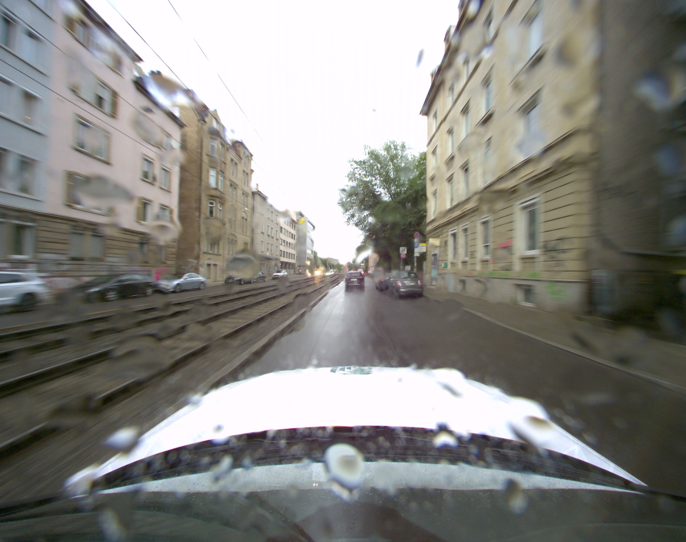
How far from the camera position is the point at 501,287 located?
1059 centimetres

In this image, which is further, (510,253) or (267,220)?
(267,220)

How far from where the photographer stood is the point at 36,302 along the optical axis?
1028 centimetres

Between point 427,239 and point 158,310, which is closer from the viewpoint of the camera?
point 158,310

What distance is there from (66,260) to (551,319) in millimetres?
23156

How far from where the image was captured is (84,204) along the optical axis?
15.8 meters

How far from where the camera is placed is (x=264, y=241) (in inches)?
1887

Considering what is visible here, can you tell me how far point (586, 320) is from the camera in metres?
6.76

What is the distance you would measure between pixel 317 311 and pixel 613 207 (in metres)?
9.64

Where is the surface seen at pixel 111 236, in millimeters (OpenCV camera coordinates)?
(-16034, -2187, 17400)

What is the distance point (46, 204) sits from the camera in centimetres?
1367

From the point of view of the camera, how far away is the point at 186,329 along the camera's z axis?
21.5 feet

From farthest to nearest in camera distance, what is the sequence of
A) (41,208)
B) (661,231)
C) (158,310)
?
(41,208)
(158,310)
(661,231)

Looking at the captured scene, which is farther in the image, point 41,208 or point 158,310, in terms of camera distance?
point 41,208

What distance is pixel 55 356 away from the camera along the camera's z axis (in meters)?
4.59

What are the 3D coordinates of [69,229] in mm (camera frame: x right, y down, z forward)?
(-16059, -2307, 14798)

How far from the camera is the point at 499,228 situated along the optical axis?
1094 cm

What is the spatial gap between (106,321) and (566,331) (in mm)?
12347

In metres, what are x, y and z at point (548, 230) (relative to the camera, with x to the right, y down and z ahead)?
(6.44, -1.24, 8.24)

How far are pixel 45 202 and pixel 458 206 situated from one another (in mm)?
22693

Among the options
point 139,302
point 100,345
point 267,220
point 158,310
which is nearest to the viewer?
point 100,345

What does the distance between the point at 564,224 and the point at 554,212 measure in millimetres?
550

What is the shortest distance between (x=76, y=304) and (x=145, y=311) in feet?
22.9
